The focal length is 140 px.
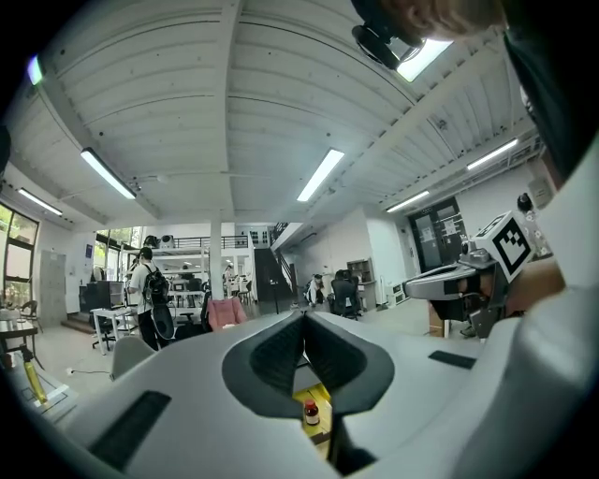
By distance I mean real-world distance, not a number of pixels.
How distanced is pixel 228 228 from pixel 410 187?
8.66 m

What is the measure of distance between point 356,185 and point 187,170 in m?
3.19

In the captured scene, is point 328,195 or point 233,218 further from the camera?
point 233,218

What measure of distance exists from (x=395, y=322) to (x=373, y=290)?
48.44 inches

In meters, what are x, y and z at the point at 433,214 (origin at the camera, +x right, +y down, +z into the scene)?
(4.419, -0.892, 3.719)

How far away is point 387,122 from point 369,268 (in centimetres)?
318.5

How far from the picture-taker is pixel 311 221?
4.01 meters

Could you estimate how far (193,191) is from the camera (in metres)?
2.24

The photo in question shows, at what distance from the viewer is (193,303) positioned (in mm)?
3638

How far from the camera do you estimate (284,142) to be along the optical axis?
65.37 inches

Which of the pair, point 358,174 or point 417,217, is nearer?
point 358,174

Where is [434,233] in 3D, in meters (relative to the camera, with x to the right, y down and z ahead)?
(4.442, -0.260, 3.736)

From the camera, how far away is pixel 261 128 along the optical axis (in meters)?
1.40

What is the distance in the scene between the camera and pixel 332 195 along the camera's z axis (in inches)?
112.90

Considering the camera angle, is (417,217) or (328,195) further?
(417,217)

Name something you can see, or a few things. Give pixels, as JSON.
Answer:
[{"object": "bottle", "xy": [311, 412]}]

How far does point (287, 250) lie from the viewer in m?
6.66

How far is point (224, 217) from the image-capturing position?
3.18 metres
